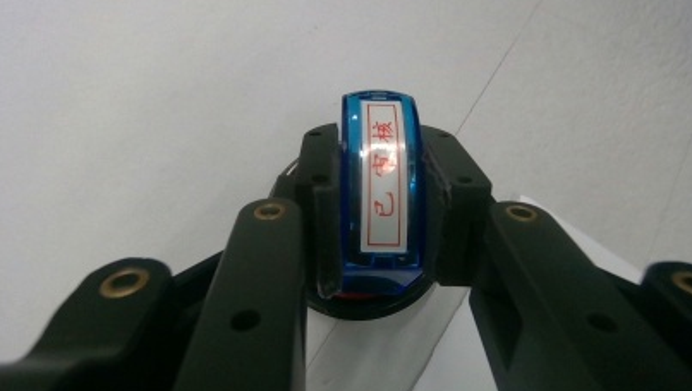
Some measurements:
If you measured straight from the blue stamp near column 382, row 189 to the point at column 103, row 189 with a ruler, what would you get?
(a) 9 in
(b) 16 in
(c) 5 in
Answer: (c) 5 in
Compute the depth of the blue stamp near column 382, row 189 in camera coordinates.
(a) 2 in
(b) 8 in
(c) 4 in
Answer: (c) 4 in
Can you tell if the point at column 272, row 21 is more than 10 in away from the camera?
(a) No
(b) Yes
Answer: (a) No
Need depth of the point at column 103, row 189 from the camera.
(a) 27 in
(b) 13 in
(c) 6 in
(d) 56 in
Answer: (c) 6 in
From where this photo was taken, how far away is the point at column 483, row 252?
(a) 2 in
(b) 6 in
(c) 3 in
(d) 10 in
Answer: (c) 3 in
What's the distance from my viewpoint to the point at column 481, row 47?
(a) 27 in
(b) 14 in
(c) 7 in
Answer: (c) 7 in
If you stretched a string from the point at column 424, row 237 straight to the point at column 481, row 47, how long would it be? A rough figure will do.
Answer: 5 in
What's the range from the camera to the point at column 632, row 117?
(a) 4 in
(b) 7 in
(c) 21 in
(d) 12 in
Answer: (b) 7 in
